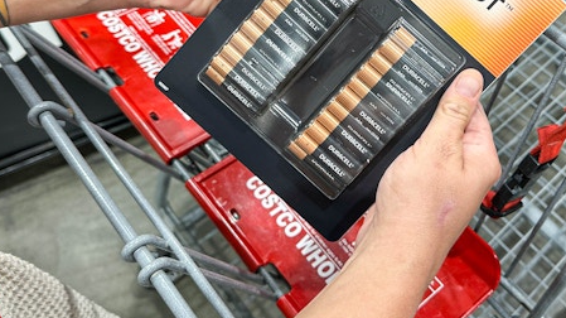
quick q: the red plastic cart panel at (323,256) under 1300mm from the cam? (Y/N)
Y
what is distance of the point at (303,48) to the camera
617mm
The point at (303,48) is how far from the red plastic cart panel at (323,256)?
205mm
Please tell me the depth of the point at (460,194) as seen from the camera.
550mm
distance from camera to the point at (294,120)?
627mm
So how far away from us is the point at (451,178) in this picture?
549mm
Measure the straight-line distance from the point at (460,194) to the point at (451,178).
12mm
